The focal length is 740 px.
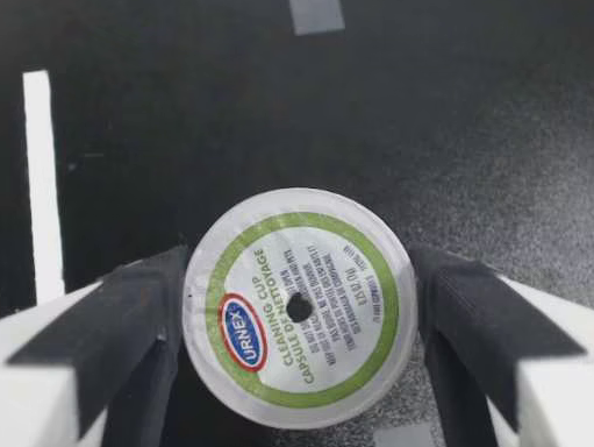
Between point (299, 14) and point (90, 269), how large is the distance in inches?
4.58

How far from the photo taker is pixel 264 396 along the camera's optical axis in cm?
13.1

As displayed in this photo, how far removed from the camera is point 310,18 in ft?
0.88

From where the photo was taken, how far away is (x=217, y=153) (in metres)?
0.25

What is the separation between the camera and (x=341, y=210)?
0.438 feet

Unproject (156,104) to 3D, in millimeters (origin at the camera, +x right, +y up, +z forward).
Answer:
(-49, 41, 259)

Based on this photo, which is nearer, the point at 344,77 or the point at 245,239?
the point at 245,239

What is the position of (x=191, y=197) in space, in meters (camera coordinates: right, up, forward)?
(-0.035, 0.009, 0.249)

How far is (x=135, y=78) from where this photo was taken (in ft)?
0.86

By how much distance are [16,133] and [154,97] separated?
0.05 m

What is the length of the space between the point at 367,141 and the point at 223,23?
6.8cm

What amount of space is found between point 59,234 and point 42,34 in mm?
75

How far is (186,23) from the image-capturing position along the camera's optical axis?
0.877ft

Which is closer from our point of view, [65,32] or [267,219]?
[267,219]

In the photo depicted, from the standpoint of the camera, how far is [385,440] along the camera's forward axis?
9.09 inches

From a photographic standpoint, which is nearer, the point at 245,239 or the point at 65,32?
the point at 245,239

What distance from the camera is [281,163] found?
0.831 feet

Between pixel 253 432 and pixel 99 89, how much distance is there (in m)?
0.13

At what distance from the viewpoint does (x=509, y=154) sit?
25.6 cm

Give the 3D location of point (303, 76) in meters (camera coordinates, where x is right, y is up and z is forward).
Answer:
(0.002, 0.052, 0.262)

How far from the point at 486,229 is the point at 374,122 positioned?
0.174 feet
